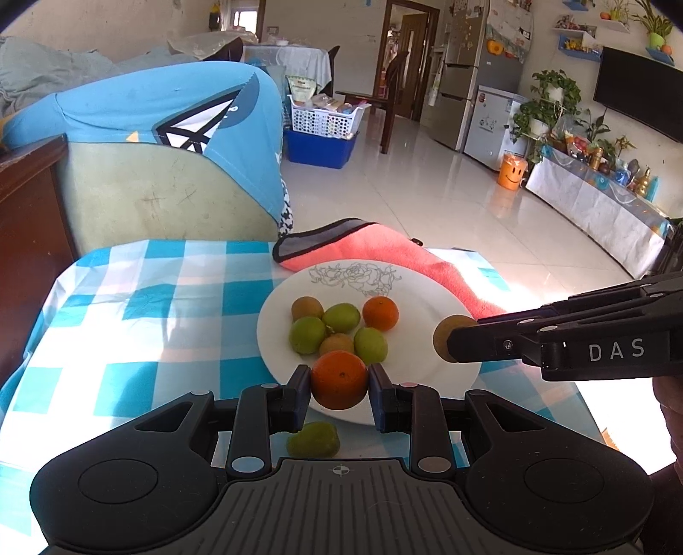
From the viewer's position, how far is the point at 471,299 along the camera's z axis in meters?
0.321

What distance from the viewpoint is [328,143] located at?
1.641 meters

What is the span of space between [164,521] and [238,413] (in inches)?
1.89

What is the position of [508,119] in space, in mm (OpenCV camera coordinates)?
(1352, -1434, 2060)

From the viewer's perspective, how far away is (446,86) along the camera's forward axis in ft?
8.918

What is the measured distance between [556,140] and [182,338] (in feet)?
8.627

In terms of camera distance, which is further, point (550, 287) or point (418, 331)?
point (550, 287)

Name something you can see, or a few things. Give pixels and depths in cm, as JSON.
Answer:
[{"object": "plate", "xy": [444, 372], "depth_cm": 25.4}, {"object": "orange", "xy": [340, 379], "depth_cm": 14.1}, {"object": "heaped fruit", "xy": [337, 327], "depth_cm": 26.9}]

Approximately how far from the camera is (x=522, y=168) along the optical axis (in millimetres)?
1957

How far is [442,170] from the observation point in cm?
209.6

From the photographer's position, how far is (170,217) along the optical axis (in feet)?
1.213

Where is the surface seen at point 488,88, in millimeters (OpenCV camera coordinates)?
(1300, -1846, 2190)

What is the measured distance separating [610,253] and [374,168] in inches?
64.00

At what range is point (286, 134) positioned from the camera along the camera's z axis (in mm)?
1640

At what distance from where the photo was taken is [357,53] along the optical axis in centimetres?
354.1

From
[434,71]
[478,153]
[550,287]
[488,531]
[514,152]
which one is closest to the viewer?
[488,531]

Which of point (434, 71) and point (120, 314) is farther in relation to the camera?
point (434, 71)

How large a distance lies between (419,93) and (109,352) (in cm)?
462.0
